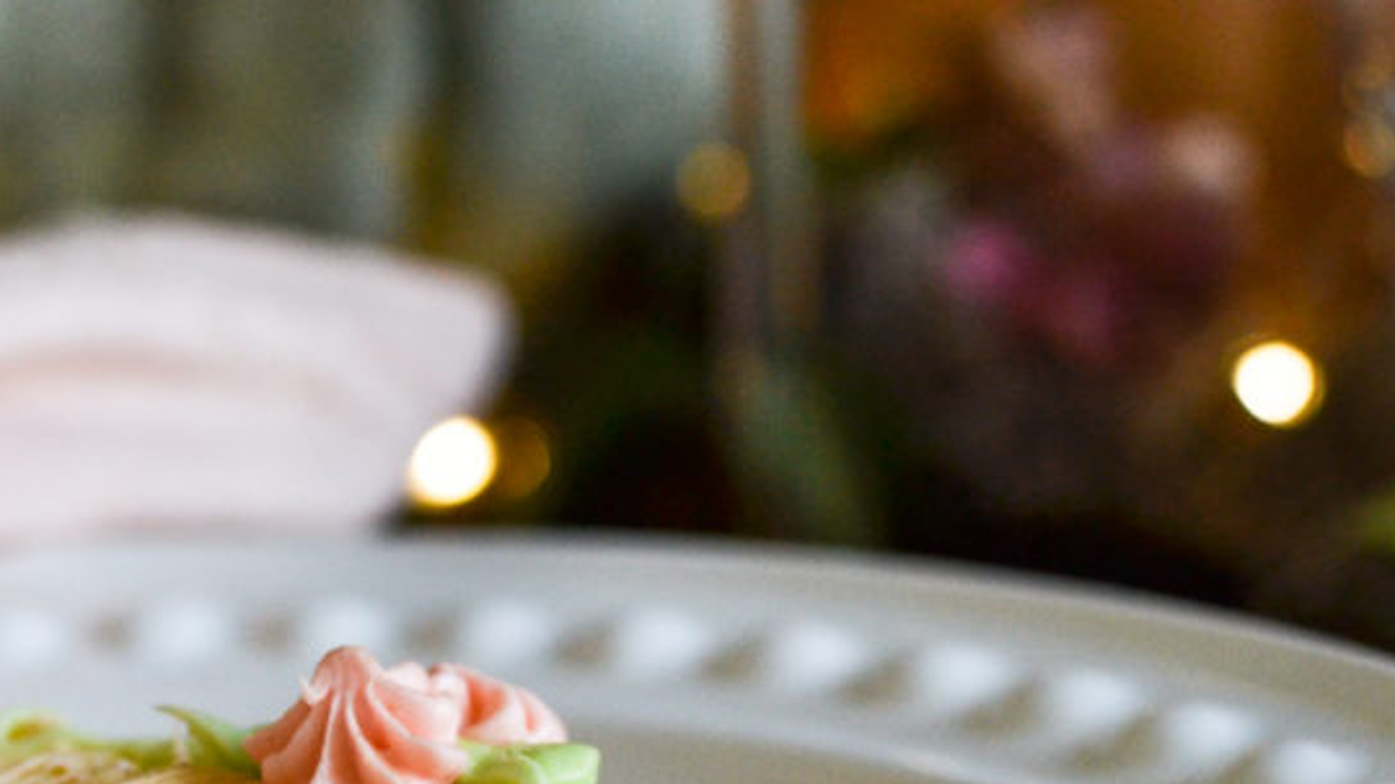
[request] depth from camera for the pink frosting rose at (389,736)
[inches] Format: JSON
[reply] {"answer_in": 9.9}
